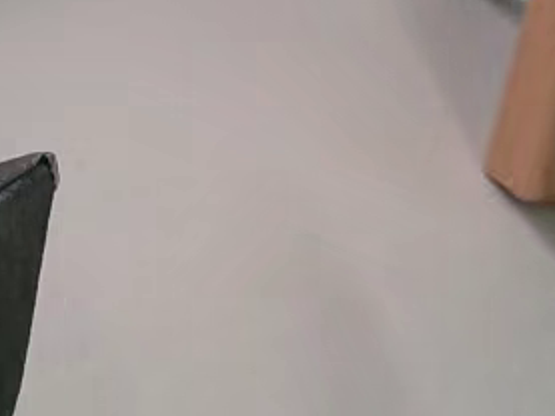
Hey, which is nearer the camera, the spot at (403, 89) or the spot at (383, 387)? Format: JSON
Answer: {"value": "spot at (383, 387)"}
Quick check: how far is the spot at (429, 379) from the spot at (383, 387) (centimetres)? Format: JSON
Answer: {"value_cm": 1.0}
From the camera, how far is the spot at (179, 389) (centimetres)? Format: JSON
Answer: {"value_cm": 14.1}
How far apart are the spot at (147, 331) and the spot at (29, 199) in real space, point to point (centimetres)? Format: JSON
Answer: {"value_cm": 5.9}
